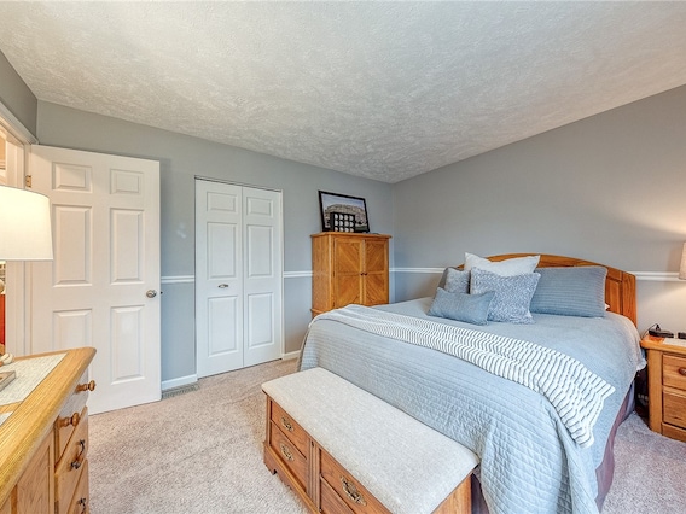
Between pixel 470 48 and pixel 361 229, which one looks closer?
pixel 470 48

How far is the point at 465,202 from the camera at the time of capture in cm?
337

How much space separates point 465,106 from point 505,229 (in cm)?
142

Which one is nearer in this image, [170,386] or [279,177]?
[170,386]

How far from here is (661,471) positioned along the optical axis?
60.7 inches

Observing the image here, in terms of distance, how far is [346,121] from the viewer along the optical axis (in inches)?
94.9

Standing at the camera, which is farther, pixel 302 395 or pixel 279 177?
pixel 279 177

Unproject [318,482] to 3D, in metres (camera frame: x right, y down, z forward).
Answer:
(-0.11, 0.97, 1.23)

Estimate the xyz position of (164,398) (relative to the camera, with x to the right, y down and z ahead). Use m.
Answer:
(-1.51, 1.20, 2.41)

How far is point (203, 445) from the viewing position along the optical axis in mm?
1804

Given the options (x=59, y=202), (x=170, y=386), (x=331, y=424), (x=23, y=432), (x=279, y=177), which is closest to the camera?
(x=23, y=432)

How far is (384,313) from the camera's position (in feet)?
6.90

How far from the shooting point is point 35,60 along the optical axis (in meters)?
1.69

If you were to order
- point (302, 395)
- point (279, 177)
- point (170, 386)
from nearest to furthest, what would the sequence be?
point (302, 395), point (170, 386), point (279, 177)

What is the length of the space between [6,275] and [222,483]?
2.05 meters

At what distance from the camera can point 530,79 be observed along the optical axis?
1864 millimetres

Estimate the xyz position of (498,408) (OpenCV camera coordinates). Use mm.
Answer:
(575, 561, 1052)

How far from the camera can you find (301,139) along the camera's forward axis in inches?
109

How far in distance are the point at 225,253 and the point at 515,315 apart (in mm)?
2670

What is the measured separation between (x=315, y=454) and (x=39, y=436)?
0.95 metres

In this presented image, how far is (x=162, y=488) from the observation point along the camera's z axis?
1.48m

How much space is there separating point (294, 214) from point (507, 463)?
116 inches

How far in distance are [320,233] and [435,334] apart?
2132mm
